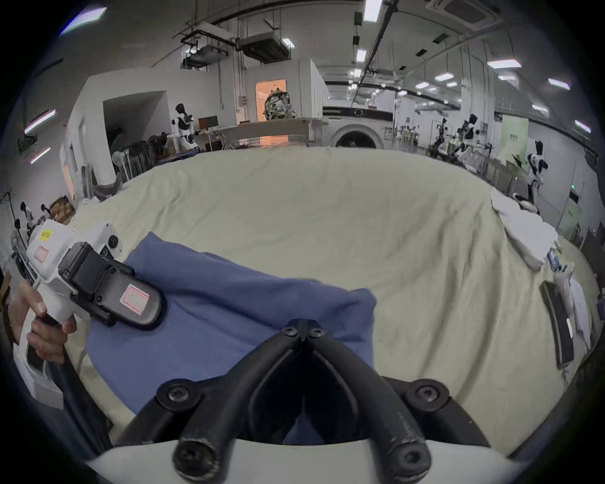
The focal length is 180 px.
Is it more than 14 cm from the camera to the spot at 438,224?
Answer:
yes
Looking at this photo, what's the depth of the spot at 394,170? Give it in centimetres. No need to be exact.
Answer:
48 cm
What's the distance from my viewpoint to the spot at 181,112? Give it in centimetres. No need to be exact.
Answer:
246 cm
